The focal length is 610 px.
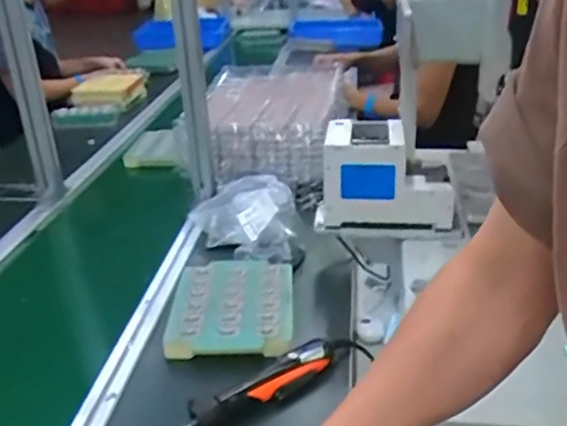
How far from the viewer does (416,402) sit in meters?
0.447

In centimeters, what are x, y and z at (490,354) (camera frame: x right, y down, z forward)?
(15.2, 10.3, 44.6)

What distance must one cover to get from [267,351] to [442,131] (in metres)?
1.149

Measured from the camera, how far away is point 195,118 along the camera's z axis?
1287 mm

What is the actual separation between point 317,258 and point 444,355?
651mm

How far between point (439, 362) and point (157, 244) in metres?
1.126

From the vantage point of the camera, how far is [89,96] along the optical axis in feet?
6.336

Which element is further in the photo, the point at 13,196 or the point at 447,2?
the point at 13,196

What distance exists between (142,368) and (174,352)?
0.156 ft

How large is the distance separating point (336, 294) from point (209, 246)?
247 mm

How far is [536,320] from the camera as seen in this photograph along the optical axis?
1.462 feet

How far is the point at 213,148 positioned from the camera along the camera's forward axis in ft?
4.346

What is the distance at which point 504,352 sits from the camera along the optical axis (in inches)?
17.61

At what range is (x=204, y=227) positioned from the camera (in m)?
1.177

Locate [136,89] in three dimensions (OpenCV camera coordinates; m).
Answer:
(-0.503, -0.421, 2.081)

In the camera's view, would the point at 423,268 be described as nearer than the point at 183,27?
Yes

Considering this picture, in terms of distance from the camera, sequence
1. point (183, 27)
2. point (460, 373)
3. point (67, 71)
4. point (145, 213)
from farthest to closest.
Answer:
1. point (67, 71)
2. point (145, 213)
3. point (183, 27)
4. point (460, 373)

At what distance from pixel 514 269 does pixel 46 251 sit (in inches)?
39.94

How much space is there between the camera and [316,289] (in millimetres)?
1076

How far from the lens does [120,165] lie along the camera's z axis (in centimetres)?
152.9

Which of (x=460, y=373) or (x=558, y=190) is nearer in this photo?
(x=558, y=190)

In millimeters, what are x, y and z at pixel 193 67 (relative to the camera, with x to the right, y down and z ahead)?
(-185, -298, 1250)

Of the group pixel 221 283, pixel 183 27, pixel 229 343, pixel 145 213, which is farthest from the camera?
pixel 145 213
